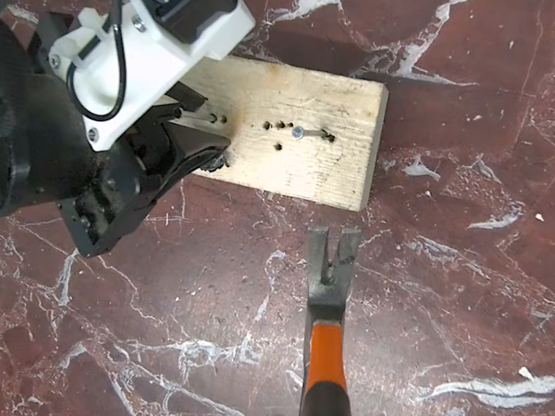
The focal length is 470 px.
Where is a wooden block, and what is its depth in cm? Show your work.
Position in the image: (270, 98)
Edges: (192, 113), (376, 148)
Apparent size = √((376 − 192)² + (148 − 113)²) = 187 px
Real size ≈ 13.0 cm
Distance from the camera = focal length × real size ÷ apparent size = 470 × 13.0 ÷ 187 = 32.7 cm
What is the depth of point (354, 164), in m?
0.30
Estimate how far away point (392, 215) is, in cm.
33.5
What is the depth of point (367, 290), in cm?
34.0
